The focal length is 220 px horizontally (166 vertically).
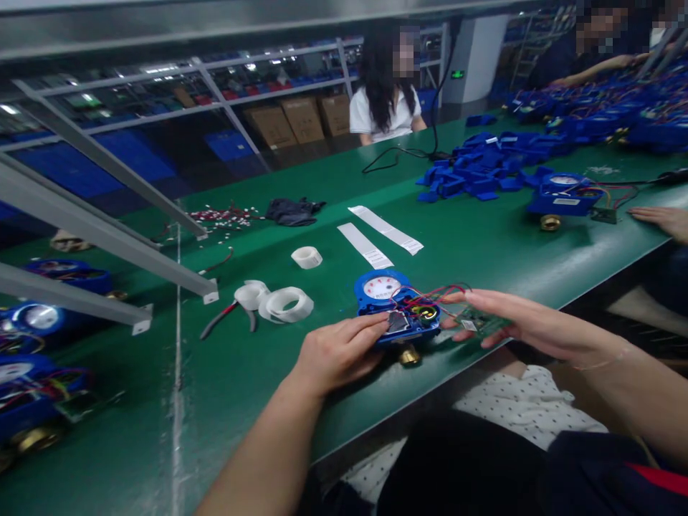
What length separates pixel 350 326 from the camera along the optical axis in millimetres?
270

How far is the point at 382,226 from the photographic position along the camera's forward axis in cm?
58.9

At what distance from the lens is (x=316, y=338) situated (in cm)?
28.2

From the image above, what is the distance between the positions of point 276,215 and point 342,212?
19.3 centimetres

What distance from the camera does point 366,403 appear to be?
0.937 feet

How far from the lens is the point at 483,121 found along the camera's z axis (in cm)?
105.5

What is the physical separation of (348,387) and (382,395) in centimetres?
4.9

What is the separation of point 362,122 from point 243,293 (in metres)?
1.394

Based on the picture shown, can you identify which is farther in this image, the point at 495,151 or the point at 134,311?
the point at 495,151

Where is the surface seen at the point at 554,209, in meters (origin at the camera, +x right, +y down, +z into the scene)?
(0.450, -0.140, 0.414)

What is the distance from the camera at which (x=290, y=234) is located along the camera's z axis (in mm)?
675

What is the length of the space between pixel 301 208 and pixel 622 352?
727 millimetres

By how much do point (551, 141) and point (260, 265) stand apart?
1070 millimetres

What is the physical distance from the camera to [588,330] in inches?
6.77

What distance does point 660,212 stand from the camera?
1.282 ft

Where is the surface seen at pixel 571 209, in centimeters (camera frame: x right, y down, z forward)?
(48.3, -13.8, 40.7)

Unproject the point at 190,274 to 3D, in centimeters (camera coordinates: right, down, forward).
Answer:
(-31.6, 4.8, 52.4)

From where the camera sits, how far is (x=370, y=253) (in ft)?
1.694

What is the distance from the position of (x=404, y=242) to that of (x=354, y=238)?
131 mm
